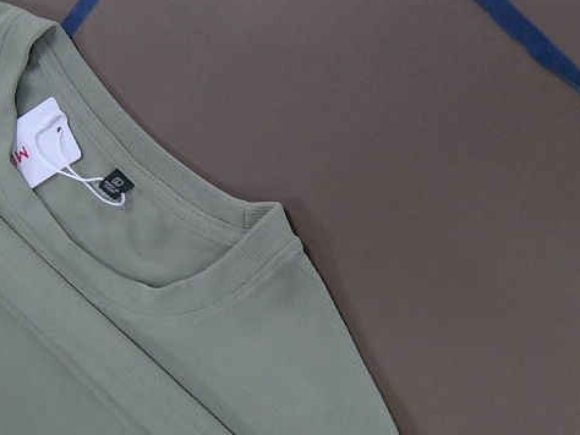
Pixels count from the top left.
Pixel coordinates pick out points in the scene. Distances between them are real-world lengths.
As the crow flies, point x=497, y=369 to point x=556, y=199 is 8.5 cm.
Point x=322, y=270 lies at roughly 29.7 cm from the camera.
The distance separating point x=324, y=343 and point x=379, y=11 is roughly 16.9 cm.
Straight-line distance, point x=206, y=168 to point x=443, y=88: 12.8 cm.
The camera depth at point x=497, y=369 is 28.0 cm.
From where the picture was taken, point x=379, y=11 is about 27.3 cm away.
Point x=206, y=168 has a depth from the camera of 30.6 cm.
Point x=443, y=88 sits 27.0 cm from the camera.
